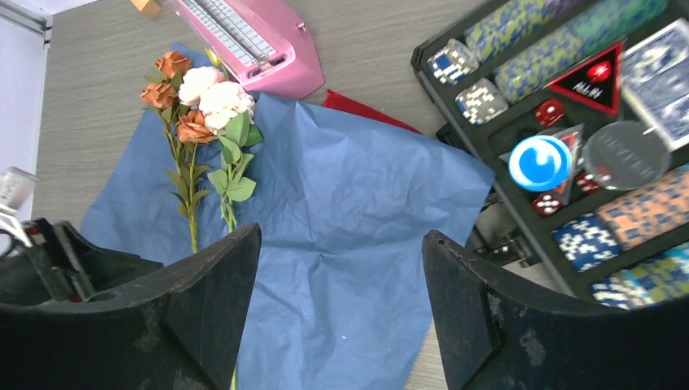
If this photo were printed on thin paper and viewed from the printed side, on which side would the flower located at [204, 76] be: left or right?
Left

Moving the flower located at [204, 76] away from the photo's centre by pushing: which side is the pusher on, left or right?
Right

